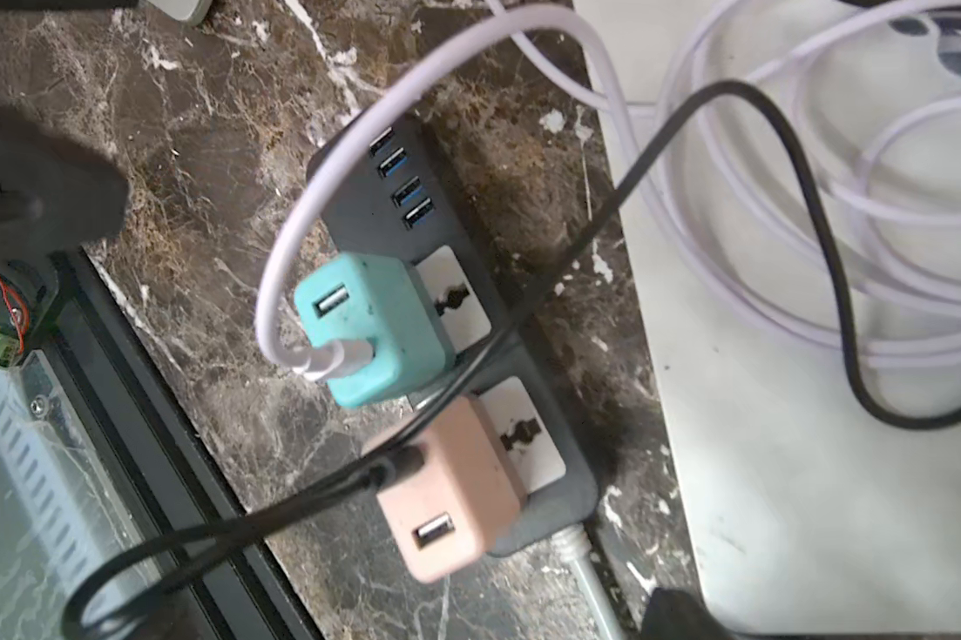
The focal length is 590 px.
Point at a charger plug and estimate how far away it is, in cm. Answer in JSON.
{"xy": [452, 506], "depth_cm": 15.9}
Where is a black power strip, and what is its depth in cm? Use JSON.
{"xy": [400, 212], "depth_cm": 21.6}
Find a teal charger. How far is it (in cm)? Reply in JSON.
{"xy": [365, 296], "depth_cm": 17.3}
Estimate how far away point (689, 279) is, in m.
0.192
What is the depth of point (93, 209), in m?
0.118
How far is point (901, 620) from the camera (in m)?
0.165
